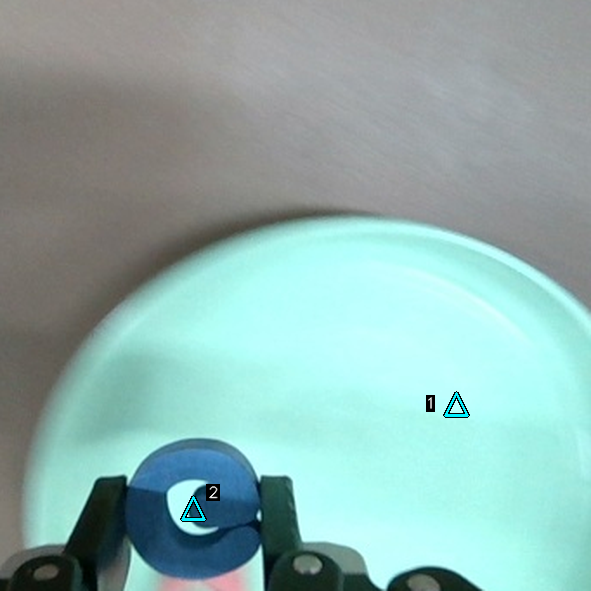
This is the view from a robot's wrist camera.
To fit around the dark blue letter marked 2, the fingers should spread 2.9 cm.
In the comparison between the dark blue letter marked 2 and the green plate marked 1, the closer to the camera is the dark blue letter.
